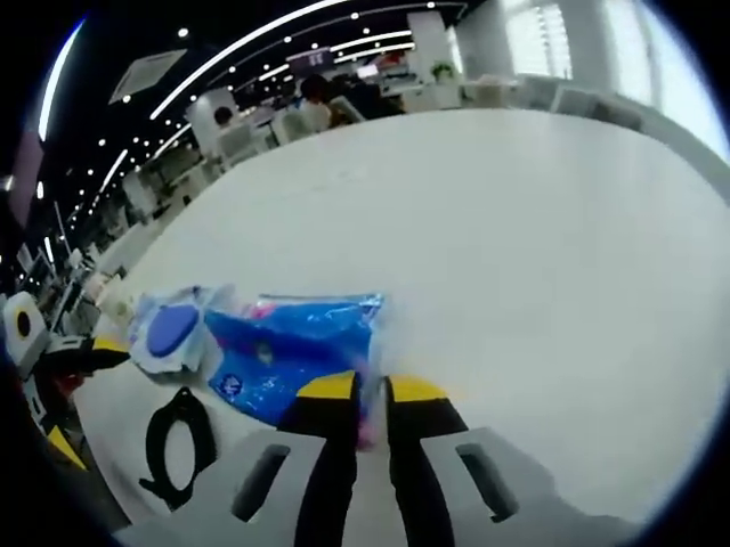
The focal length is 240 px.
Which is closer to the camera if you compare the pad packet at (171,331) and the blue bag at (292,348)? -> The blue bag is nearer.
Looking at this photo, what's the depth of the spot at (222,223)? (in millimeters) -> The depth is 406 mm.
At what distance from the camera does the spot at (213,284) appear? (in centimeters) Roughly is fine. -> I'd estimate 26 cm.
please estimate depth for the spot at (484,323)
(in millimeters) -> The spot at (484,323) sits about 143 mm away.
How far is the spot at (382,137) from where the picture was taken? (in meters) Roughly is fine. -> The spot at (382,137) sits about 0.55 m away.
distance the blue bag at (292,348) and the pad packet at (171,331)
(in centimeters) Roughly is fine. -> My estimate is 19 cm.
